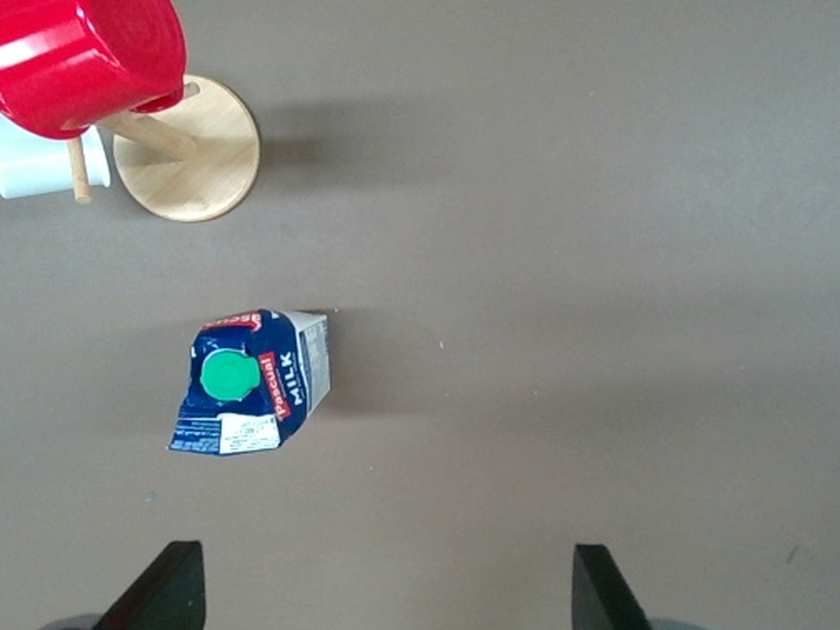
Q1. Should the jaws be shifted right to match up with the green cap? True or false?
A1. False

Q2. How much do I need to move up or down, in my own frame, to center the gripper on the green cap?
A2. In the eye-in-hand camera, the up/down gap between the gripper's aim and the green cap is 0.9 inches up.

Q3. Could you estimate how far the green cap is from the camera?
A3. In this image, the depth of the green cap is roughly 15.8 inches.

